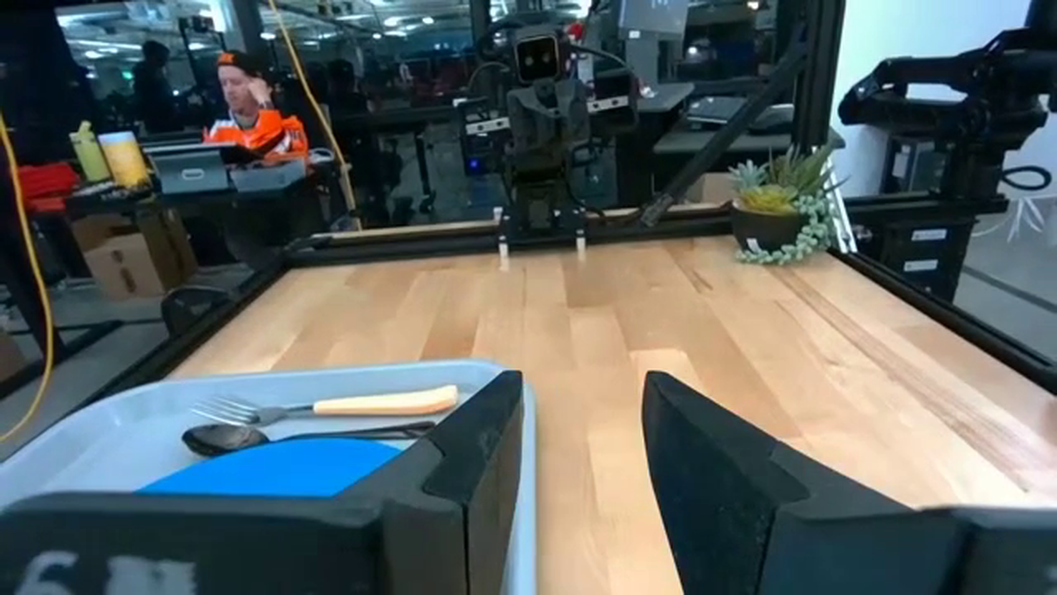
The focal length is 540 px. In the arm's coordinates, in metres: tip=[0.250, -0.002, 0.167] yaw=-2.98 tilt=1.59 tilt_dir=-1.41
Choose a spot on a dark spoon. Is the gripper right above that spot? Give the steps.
Dark spoon: pixel (218, 438)
Spot straight below the gripper: below the image
Error right in the image ≈ -0.243 m
Error up in the image ≈ 0.229 m
Image right, in the arm's axes = (cos(yaw), sin(yaw)) = (cos(-2.98), sin(-2.98)) = (-0.987, -0.161)
Image up, in the arm's axes = (-sin(yaw), cos(yaw)) = (0.161, -0.987)
Move = error right × image right + error up × image up = -0.243 × (-0.987, -0.161) + 0.229 × (0.161, -0.987) = (0.277, -0.187) m
Target = tip + move = (0.250, -0.002) + (0.277, -0.187) = (0.527, -0.189) m
Length of the move = √(0.277² + (-0.187)²) = 0.334 m
Lined up (within 0.02 m)? 0.334 ≥ 0.02, so no
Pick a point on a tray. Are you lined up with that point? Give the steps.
Tray: pixel (111, 448)
Spot straight below the gripper: below the image
Error right in the image ≈ -0.339 m
Error up in the image ≈ 0.246 m
Image right, in the arm's axes = (cos(yaw), sin(yaw)) = (cos(-2.98), sin(-2.98)) = (-0.987, -0.161)
Image up, in the arm's axes = (-sin(yaw), cos(yaw)) = (0.161, -0.987)
Move = error right × image right + error up × image up = -0.339 × (-0.987, -0.161) + 0.246 × (0.161, -0.987) = (0.374, -0.188) m
Target = tip + move = (0.250, -0.002) + (0.374, -0.188) = (0.624, -0.190) m
Length of the move = √(0.374² + (-0.188)²) = 0.419 m
Lined up (within 0.02 m)? 0.419 ≥ 0.02, so no
